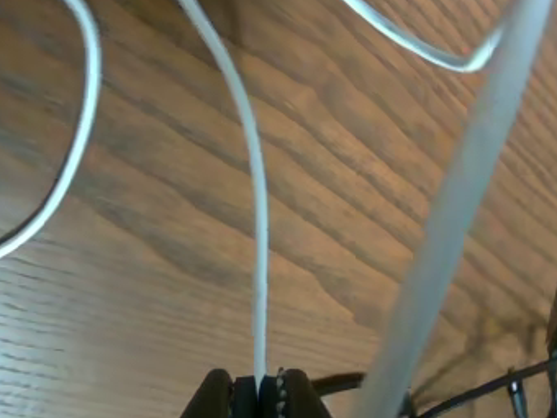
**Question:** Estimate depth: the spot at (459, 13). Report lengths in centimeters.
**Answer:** about 18.5 centimeters

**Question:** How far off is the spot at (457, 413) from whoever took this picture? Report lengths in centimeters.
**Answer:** about 28.7 centimeters

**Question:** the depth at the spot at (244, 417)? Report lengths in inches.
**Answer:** about 3.2 inches

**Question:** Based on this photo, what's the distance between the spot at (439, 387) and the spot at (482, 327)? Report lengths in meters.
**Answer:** about 0.037 meters

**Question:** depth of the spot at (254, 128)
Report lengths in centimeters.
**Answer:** about 16.2 centimeters

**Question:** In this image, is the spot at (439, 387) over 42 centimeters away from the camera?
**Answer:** no

